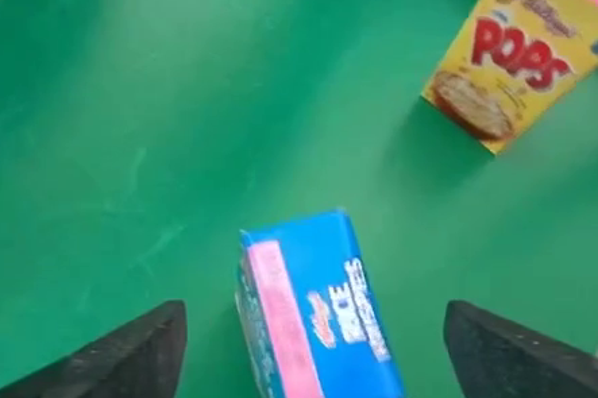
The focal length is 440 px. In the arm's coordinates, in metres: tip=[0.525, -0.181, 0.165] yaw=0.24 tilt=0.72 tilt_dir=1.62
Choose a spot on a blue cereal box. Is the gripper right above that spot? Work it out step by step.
Blue cereal box: at (313, 327)
Where the gripper would land: (296, 336)
Gap right in the image: about 0.006 m
Gap up in the image: about 0.003 m
Image right, in the arm's axes = (cos(yaw), sin(yaw)) = (cos(0.24), sin(0.24)) = (0.971, 0.238)
Image up, in the arm's axes = (-sin(yaw), cos(yaw)) = (-0.238, 0.971)
Move = gap right * image right + gap up * image up = 0.006 * (0.971, 0.238) + 0.003 * (-0.238, 0.971) = (0.005, 0.004) m
Goal = tip + move = (0.525, -0.181) + (0.005, 0.004) = (0.530, -0.177) m
Distance to move = sqrt(0.005^2 + 0.004^2) = 0.006 m
Lined up (within 0.02 m)? 0.006 < 0.02, so yes
